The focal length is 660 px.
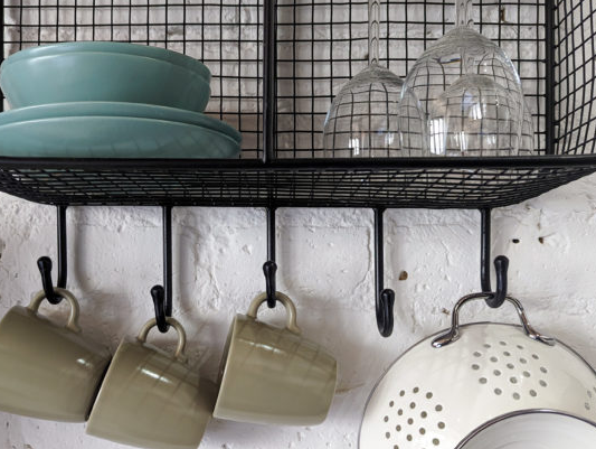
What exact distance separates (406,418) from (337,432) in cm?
13

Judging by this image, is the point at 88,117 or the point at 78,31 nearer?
the point at 88,117

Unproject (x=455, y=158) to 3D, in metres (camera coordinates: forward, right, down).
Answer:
(0.59, 0.14, -0.06)

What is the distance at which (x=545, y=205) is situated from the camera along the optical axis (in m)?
0.85

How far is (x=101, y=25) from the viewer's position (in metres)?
0.84

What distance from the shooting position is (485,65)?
27.7 inches

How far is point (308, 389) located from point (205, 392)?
12cm

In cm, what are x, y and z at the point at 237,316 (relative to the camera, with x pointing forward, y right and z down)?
(75, -7, 11)

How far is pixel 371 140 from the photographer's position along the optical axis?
70cm

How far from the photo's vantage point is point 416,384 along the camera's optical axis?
2.45ft

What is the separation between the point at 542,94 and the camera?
2.76 ft

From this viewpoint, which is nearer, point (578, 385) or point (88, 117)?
point (88, 117)

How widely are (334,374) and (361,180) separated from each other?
0.23 m

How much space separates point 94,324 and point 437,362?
16.7 inches

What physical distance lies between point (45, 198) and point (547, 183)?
56 cm

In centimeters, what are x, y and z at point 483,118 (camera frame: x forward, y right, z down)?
(66, 18, -10)

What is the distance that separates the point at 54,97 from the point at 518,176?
1.46 ft

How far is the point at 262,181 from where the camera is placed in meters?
0.68

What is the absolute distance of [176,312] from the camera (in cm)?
83

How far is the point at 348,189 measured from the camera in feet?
2.39
